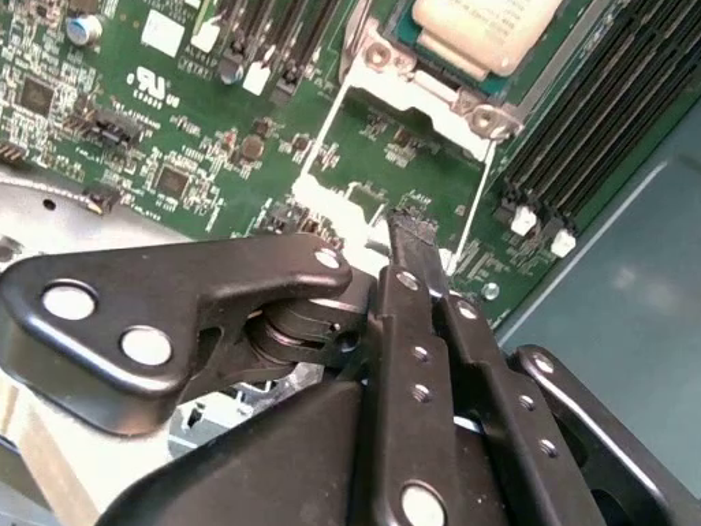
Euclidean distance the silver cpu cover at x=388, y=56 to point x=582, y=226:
11.0 cm
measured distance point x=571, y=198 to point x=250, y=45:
13.9 cm
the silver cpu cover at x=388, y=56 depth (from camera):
19.3 cm
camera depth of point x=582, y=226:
23.0 cm
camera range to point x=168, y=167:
22.4 cm
